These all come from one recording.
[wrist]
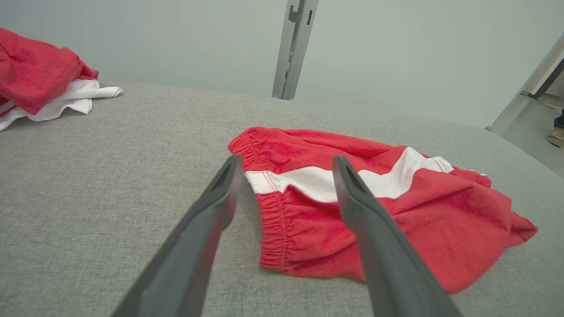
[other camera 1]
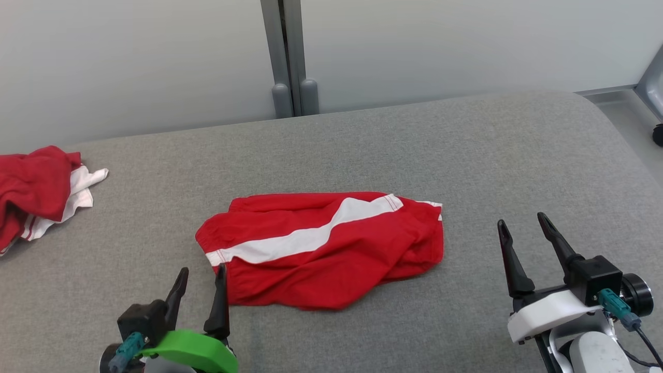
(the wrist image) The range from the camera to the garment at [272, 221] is 15.8 centimeters.
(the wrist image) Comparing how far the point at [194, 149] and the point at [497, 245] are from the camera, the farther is the point at [194, 149].
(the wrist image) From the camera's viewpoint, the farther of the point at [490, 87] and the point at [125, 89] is the point at [490, 87].
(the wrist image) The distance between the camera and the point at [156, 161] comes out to 23.0 centimeters.
